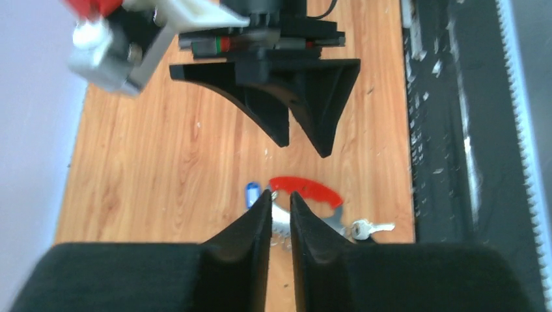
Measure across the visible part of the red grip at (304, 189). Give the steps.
True size ≈ 11.4 cm
Opposite edges: (270, 179), (342, 200)
Size in pixels = sqrt((342 - 270)^2 + (200 - 179)^2) = 75 px
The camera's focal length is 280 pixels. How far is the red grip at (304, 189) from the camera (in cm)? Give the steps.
Depth = focal length * true size / size in pixels = 280 * 11.4 / 75 = 42.6 cm
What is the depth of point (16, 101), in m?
0.573
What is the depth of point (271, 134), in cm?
24.3
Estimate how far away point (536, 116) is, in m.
0.328
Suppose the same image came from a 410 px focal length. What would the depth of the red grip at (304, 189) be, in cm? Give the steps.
Depth = focal length * true size / size in pixels = 410 * 11.4 / 75 = 62.3 cm
